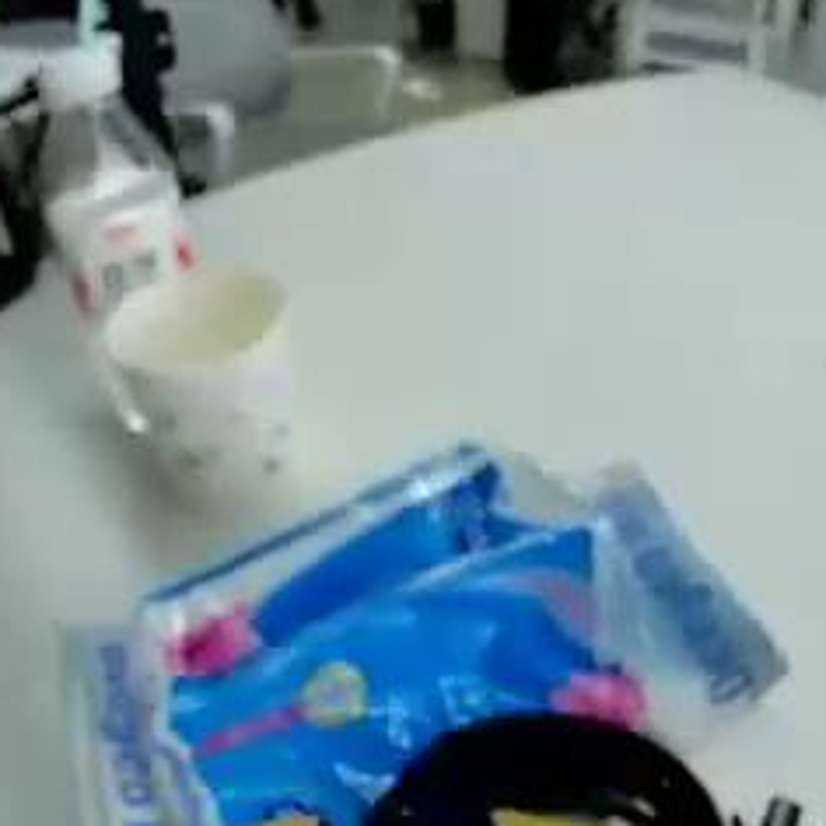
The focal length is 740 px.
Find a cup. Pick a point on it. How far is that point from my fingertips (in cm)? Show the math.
Where the fingertips would meet: at (440, 794), depth ≈ 12.8 cm
Cup: at (194, 341), depth ≈ 28.6 cm
Ahead = object depth - fingertip depth = 28.6 - 12.8 = 15.8 cm
Right of the fingertips ≈ -8.5 cm
Down from the fingertips ≈ -11.5 cm
Straight-line distance = √(ahead² + right² + down²) = √(15.8² + (-8.5)² + (-11.5)²) = 21.3 cm
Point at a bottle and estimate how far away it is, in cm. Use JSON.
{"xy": [117, 225], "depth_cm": 26.1}
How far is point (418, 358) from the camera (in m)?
0.360
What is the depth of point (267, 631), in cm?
22.3
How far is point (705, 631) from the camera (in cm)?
20.4
